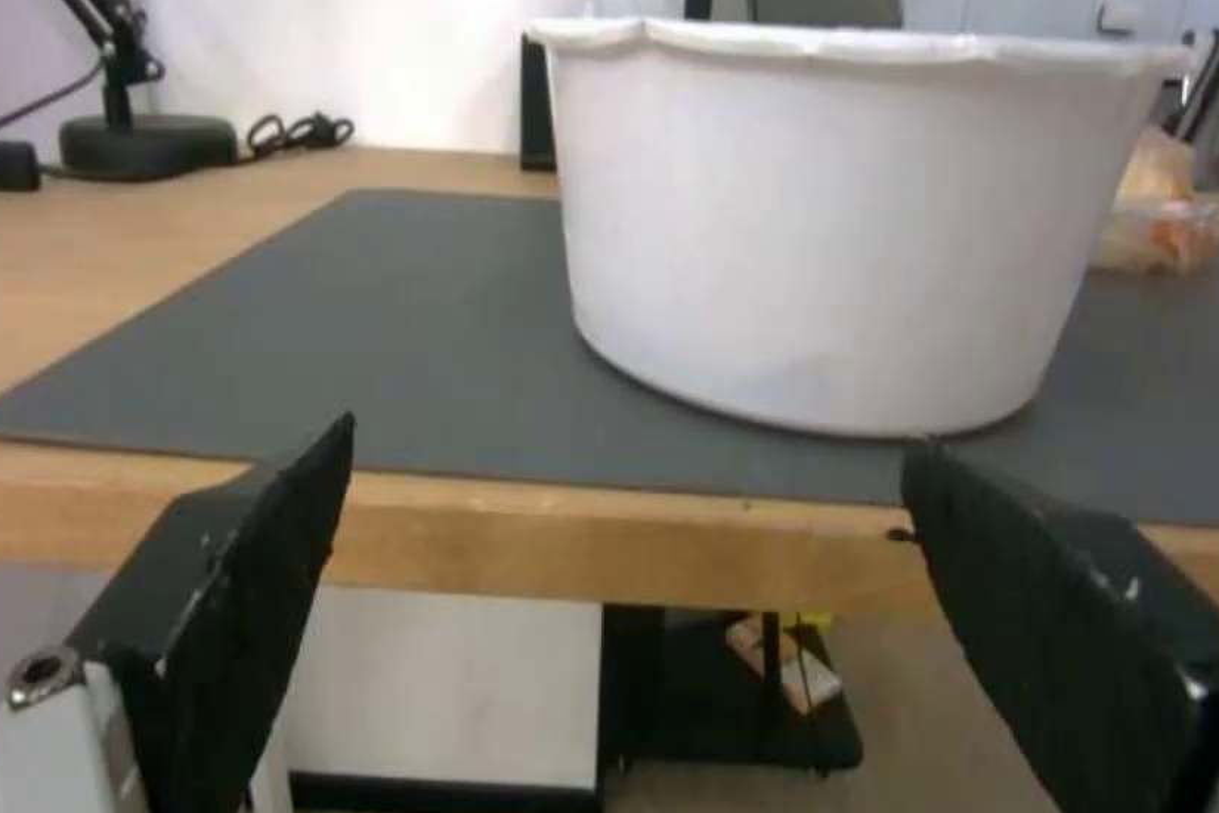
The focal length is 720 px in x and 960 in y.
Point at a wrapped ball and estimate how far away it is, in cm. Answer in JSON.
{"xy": [1157, 207], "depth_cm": 41.8}
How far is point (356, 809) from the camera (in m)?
1.12
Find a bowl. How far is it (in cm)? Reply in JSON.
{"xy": [837, 223], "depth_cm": 20.6}
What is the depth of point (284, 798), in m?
1.06
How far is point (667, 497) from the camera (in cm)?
21.4
